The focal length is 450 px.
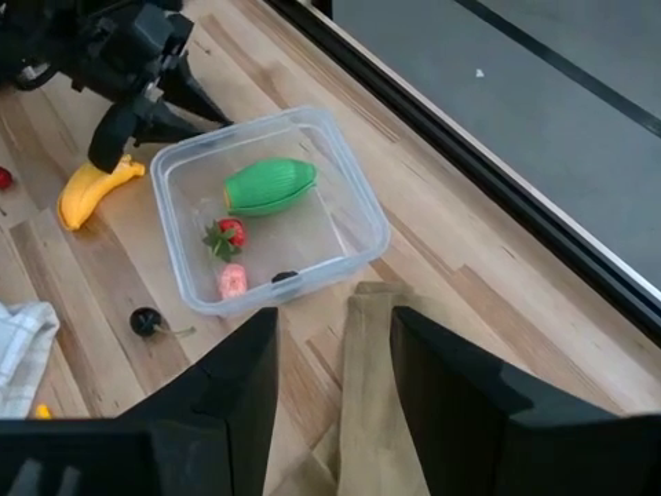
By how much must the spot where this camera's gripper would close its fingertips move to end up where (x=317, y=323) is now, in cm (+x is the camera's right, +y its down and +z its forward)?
(-1.4, 4.6, 27.6)

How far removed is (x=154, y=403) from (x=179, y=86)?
1.474 feet

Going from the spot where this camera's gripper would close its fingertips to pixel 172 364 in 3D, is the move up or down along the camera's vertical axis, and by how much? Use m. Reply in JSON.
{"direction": "down", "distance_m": 0.079}

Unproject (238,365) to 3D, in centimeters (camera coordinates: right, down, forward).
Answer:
(-1.5, 1.9, 7.2)

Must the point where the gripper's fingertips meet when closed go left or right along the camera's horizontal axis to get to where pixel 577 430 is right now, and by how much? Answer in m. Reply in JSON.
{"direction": "right", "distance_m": 0.023}

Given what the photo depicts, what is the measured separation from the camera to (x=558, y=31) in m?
1.909

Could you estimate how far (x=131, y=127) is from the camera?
38.8 cm

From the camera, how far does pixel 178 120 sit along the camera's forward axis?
423 millimetres

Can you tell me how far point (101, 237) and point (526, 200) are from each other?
41.0 centimetres

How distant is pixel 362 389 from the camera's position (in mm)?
357

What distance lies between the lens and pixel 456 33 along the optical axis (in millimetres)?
1891

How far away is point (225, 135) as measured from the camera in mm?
410

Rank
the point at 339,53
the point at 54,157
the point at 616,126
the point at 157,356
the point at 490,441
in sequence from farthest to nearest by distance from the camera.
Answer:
the point at 616,126 > the point at 339,53 > the point at 54,157 > the point at 157,356 > the point at 490,441

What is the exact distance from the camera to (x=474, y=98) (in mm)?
1715

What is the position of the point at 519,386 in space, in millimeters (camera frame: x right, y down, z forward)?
(28, 20, 68)

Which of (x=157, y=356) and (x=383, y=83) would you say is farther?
(x=383, y=83)

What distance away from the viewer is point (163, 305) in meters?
0.389

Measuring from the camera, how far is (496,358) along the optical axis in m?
0.078

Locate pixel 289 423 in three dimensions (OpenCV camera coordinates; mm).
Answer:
(-33, 138, 347)

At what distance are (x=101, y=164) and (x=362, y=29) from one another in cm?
176.4

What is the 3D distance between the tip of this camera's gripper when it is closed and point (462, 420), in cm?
4.3

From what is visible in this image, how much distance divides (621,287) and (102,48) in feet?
1.633

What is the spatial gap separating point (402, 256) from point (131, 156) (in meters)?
0.305

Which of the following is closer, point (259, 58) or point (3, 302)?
point (3, 302)

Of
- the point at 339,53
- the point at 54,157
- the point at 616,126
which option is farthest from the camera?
the point at 616,126

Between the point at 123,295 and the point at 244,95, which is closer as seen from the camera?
the point at 123,295

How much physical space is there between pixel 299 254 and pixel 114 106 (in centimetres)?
21.4
